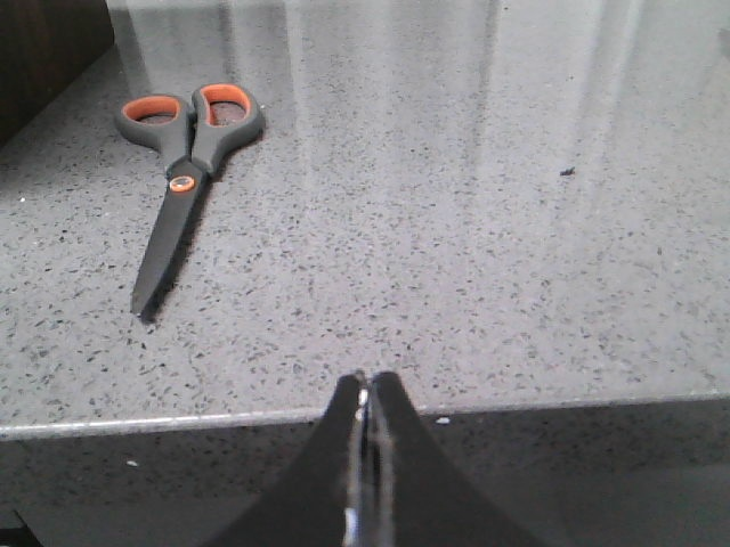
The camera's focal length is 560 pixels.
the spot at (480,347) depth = 18.3 centimetres
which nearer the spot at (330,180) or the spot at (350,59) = the spot at (330,180)
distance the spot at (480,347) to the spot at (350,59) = 29.9 centimetres
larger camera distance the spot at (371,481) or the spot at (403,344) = the spot at (403,344)
